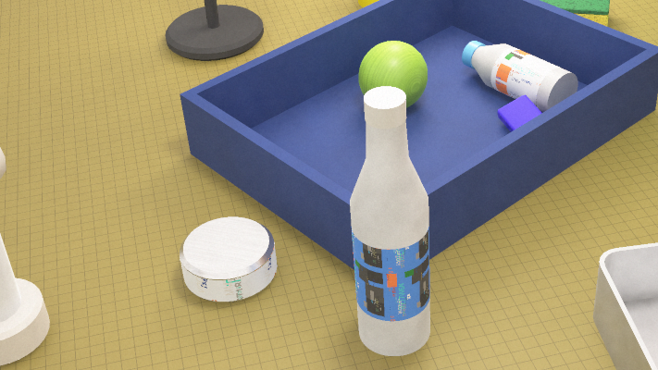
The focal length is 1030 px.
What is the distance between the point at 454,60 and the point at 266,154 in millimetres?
342

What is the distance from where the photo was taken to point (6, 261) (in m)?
0.844

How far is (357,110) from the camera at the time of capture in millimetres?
1136

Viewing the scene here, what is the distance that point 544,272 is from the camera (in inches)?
35.86

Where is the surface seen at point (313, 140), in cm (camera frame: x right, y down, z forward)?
(-1.7, -4.8, 109.6)

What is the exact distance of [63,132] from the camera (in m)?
1.146

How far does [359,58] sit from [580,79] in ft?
0.823

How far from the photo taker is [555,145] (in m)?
0.996

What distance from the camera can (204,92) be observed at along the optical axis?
41.56 inches

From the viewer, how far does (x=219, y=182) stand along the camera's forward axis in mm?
1051

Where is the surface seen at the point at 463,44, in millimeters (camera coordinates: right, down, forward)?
(162, -169, 1236)

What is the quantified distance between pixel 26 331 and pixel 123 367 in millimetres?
87

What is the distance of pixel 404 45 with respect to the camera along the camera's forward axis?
109.7 centimetres

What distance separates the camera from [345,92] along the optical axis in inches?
46.01

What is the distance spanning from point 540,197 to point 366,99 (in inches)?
13.00

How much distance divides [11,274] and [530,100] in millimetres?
558

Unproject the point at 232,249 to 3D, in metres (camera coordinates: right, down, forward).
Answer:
(-0.085, 0.057, 0.911)
